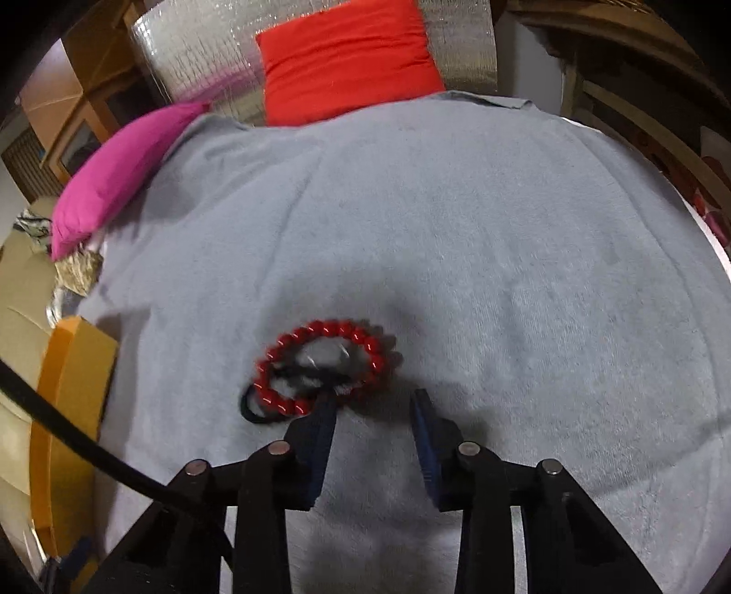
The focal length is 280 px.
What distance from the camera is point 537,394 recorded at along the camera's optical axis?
12.0cm

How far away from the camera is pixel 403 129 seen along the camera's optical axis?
0.970 feet

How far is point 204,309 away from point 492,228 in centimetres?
23.0

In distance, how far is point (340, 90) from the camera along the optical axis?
0.43 meters

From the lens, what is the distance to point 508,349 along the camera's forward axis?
13.5cm

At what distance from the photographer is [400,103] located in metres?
0.37

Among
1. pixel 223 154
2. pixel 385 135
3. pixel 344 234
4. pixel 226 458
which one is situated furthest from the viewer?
pixel 223 154

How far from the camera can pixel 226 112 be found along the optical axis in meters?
0.61

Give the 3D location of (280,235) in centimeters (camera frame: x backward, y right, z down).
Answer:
(-22.4, -7.7, -7.4)

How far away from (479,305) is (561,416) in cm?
7.6

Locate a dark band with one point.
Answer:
[254, 407]

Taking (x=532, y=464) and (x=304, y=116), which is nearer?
(x=532, y=464)

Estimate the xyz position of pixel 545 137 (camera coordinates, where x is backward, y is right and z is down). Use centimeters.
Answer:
(-23.3, 21.0, -22.2)

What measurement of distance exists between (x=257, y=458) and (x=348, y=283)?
127 mm

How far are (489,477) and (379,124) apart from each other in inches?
16.25

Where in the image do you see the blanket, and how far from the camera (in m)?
(457,229), 0.182 m

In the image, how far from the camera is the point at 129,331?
0.23m

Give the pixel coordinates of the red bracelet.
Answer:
(327, 366)

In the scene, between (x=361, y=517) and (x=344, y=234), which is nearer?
(x=361, y=517)

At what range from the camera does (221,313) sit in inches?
7.66
